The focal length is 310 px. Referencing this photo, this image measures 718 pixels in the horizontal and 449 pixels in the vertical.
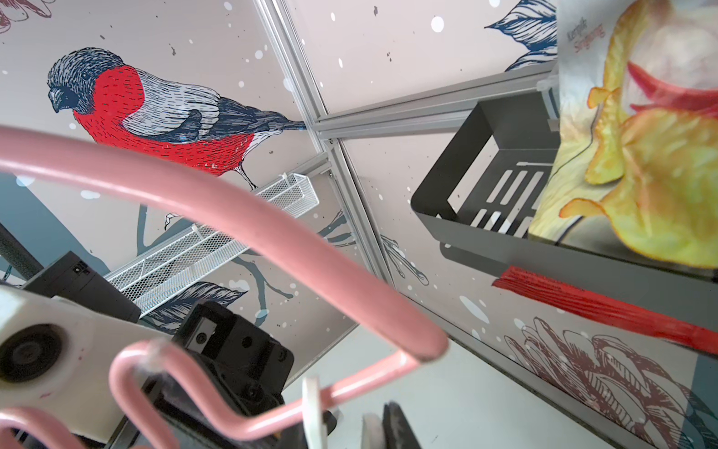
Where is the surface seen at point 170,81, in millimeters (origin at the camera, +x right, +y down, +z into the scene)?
(-319, -223, 514)

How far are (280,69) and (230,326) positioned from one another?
544 mm

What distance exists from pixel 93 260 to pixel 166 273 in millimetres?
118

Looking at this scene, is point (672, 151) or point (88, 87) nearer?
point (672, 151)

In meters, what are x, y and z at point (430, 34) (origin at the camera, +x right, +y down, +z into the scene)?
(0.082, -0.207, 0.376)

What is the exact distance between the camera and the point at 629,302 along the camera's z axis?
0.159 m

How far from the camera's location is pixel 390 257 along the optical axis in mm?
751

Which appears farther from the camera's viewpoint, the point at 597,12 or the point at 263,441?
the point at 597,12

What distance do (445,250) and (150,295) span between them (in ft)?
1.577

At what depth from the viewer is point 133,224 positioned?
20.40 inches

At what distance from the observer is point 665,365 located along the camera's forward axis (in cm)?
35.0

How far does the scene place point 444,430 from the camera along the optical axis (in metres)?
0.466

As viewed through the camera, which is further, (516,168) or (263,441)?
(516,168)

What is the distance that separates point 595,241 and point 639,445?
0.415 m

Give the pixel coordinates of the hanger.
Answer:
(236, 219)

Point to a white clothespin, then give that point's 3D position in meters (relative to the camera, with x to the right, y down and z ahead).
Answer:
(317, 424), at (-0.010, 0.045, 0.070)

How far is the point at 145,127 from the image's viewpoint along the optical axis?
506mm

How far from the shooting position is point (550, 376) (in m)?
0.492

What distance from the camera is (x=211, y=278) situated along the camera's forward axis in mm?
600
